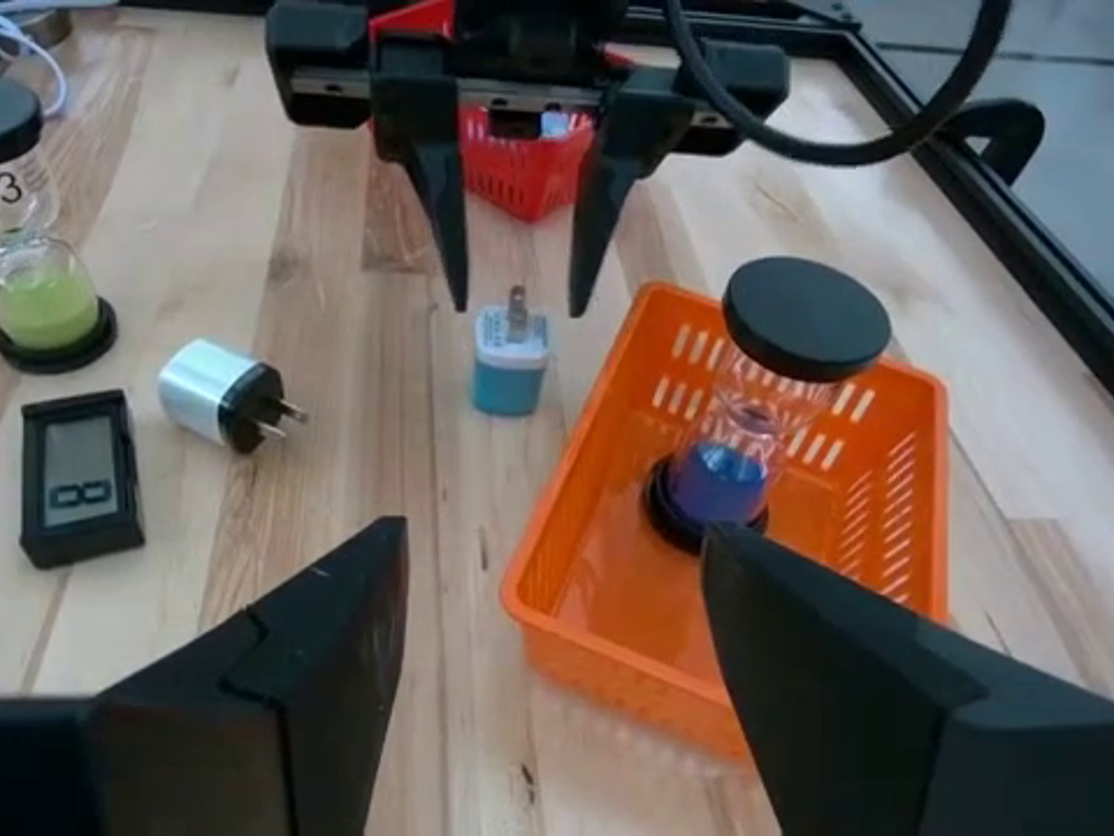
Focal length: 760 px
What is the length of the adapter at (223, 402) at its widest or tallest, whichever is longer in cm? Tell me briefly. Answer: That's around 4.5 cm.
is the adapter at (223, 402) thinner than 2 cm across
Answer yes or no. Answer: no
